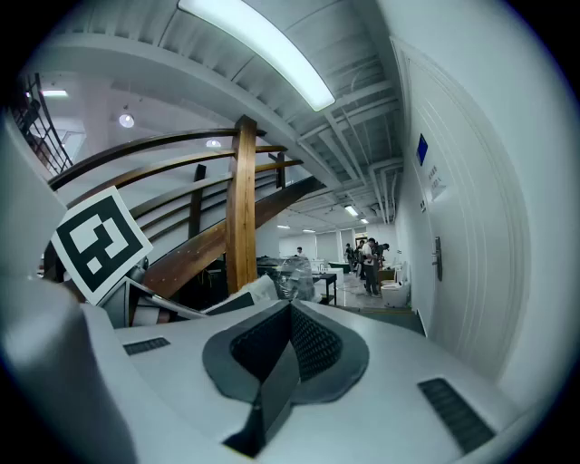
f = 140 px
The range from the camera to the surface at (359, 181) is 2.3 m.
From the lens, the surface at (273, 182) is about 3.3 m away.
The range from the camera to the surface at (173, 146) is 1.6 m.
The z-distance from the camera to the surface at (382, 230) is 4.4 m.
